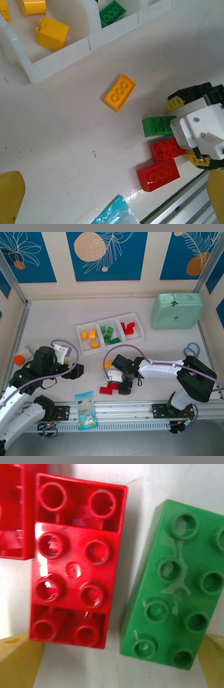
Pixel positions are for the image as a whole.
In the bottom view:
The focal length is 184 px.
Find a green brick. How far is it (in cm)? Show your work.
Position in the image: (182, 587)
Endpoints: (159, 663), (204, 510)
Span in the image = √((204 − 159)² + (663 − 510)²) = 159 px
Physical span ≈ 5.9 cm
Distance = focal length × physical span / span in the image = 184 × 5.9 / 159 = 6.8 cm
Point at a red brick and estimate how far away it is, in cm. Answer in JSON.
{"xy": [75, 564], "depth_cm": 6.7}
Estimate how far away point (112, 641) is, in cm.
9.5
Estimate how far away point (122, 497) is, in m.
0.064
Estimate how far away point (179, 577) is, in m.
0.064
